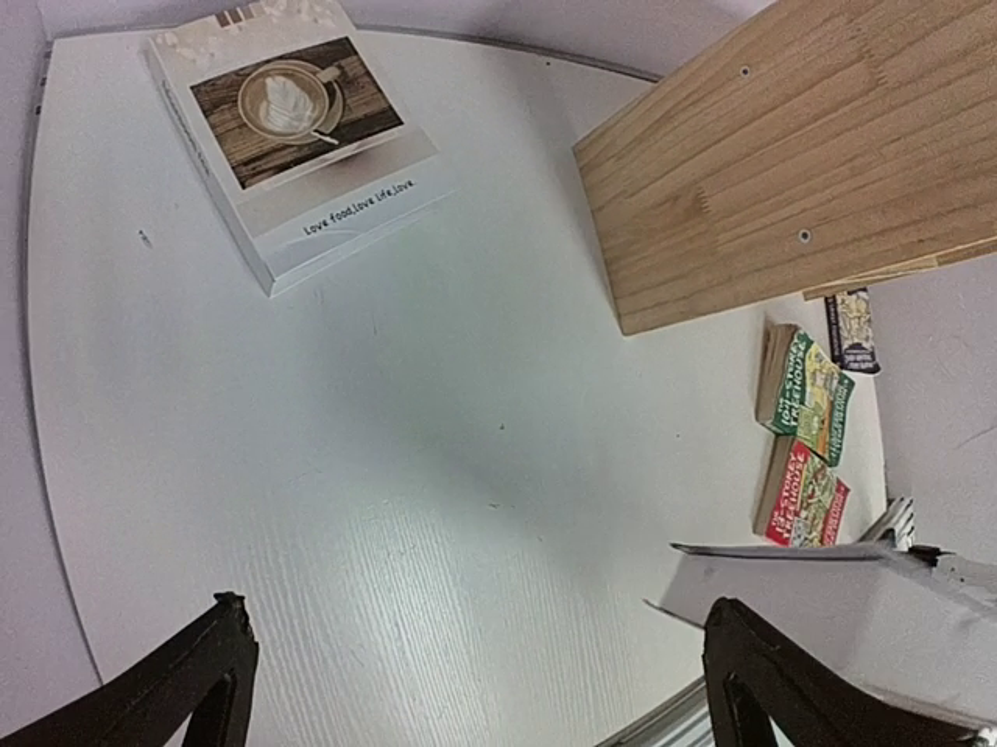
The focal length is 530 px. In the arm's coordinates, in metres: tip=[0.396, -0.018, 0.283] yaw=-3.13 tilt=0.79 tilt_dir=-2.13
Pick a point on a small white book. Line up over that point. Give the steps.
Small white book: pixel (313, 159)
Where the gripper would land: (289, 513)
Error right in the image ≈ -0.009 m (as if seen from straight overhead; perspective puts the point's pixel right of the landing spot)
Error up in the image ≈ 0.237 m
Image right, in the arm's axes = (cos(yaw), sin(yaw)) = (cos(-3.13), sin(-3.13)) = (-1.000, -0.012)
Image up, in the arm's axes = (-sin(yaw), cos(yaw)) = (0.012, -1.000)
Move = error right × image right + error up × image up = -0.009 × (-1.000, -0.012) + 0.237 × (0.012, -1.000) = (0.012, -0.237) m
Target = tip + move = (0.396, -0.018) + (0.012, -0.237) = (0.408, -0.255) m
Distance to move = √(0.012² + (-0.237)²) = 0.237 m
Lined up before the move (within 0.02 m)? 0.237 ≥ 0.02, so no
